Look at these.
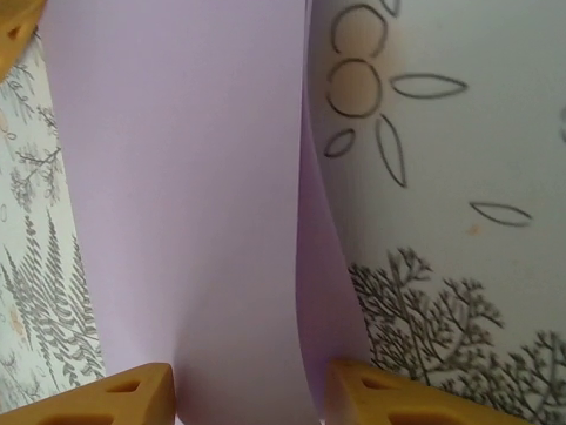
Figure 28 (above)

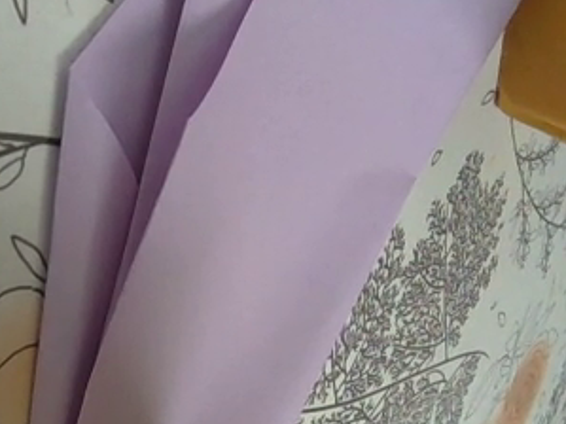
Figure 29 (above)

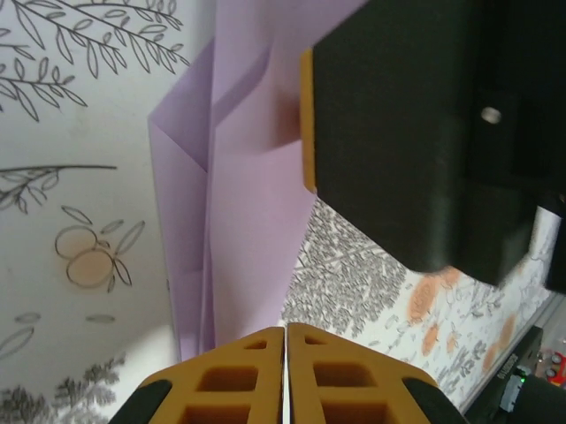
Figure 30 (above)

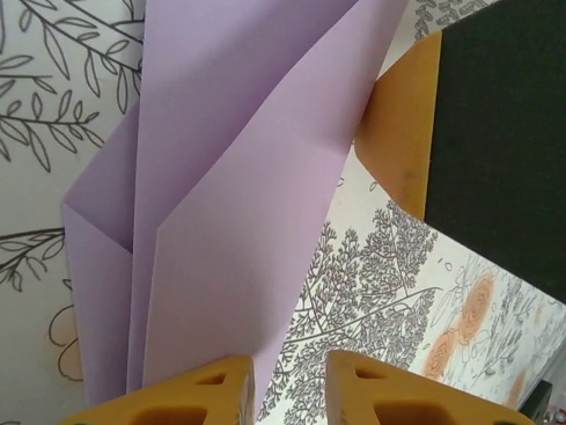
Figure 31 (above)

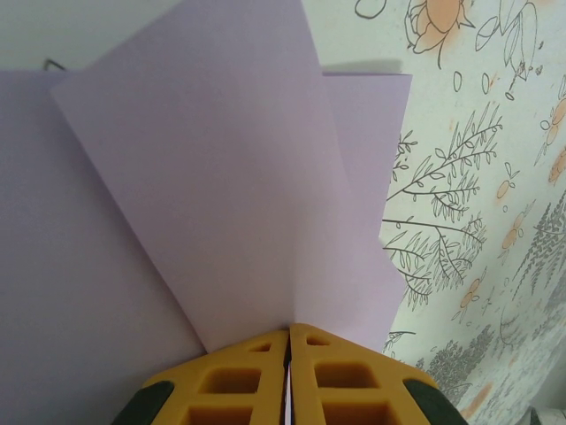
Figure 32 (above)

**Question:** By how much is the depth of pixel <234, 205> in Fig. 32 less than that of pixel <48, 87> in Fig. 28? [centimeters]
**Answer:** 7.0 cm

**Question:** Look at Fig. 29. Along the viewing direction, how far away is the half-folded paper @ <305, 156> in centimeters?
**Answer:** 9.4 cm

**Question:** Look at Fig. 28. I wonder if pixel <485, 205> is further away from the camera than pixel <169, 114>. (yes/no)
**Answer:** no

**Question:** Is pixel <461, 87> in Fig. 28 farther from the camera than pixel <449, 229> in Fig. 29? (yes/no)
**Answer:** no

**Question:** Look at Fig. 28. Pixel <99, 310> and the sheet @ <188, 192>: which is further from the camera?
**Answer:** pixel <99, 310>

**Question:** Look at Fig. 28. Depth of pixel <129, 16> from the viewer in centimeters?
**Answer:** 10.0 cm

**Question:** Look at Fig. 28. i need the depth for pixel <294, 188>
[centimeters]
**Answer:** 8.4 cm

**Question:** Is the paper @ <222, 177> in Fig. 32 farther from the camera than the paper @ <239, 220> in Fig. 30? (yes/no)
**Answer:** no

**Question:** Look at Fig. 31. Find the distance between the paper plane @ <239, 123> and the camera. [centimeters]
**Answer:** 9.2 cm

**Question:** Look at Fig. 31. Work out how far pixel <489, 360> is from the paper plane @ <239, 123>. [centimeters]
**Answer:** 26.3 cm

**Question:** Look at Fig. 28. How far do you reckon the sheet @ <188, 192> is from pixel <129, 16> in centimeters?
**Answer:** 4.1 cm

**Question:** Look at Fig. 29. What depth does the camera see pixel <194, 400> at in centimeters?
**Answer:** 9.2 cm

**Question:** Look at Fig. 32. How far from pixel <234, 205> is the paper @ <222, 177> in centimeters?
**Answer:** 0.6 cm

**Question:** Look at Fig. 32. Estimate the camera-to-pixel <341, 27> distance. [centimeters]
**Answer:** 6.4 cm

